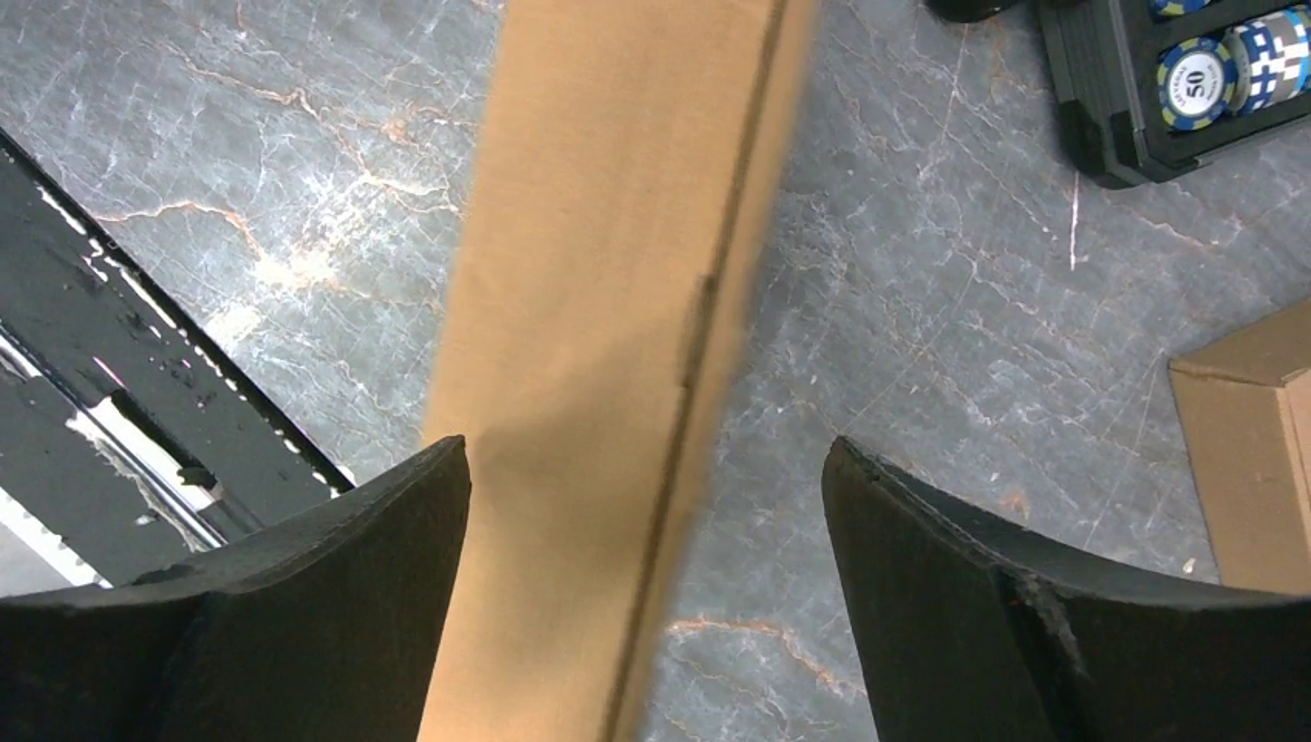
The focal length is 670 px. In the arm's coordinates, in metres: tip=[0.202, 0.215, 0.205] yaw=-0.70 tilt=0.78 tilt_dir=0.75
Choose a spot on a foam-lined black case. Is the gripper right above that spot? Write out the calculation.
Foam-lined black case: pixel (1104, 34)
Where the gripper would land: (641, 440)
Error right in the picture ~ 0.221 m
Error up in the picture ~ 0.149 m
Picture right, in the arm's axes = (cos(yaw), sin(yaw)) = (cos(-0.70), sin(-0.70)) = (0.765, -0.644)
Picture up, in the arm's axes = (-sin(yaw), cos(yaw)) = (0.644, 0.765)
Move = error right * picture right + error up * picture up = 0.221 * (0.765, -0.644) + 0.149 * (0.644, 0.765) = (0.265, -0.028) m
Target = tip + move = (0.202, 0.215) + (0.265, -0.028) = (0.467, 0.187) m
Length of the move = sqrt(0.265**2 + (-0.028)**2) = 0.266 m
Lined up (within 0.02 m)? 0.266 >= 0.02, so no
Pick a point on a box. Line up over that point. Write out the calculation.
Box: pixel (1240, 382)
Where the gripper would land: (641, 440)
Error right in the picture ~ 0.321 m
Error up in the picture ~ -0.010 m, after correcting for the viewing angle (in raw pixels, the point is above the landing spot)
Picture right, in the arm's axes = (cos(yaw), sin(yaw)) = (cos(-0.70), sin(-0.70)) = (0.765, -0.644)
Picture up, in the arm's axes = (-sin(yaw), cos(yaw)) = (0.644, 0.765)
Move = error right * picture right + error up * picture up = 0.321 * (0.765, -0.644) + (-0.010) * (0.644, 0.765) = (0.239, -0.214) m
Target = tip + move = (0.202, 0.215) + (0.239, -0.214) = (0.441, 0.001) m
Length of the move = sqrt(0.239**2 + (-0.214)**2) = 0.321 m
Already lined up (within 0.02 m)? 0.321 >= 0.02, so no
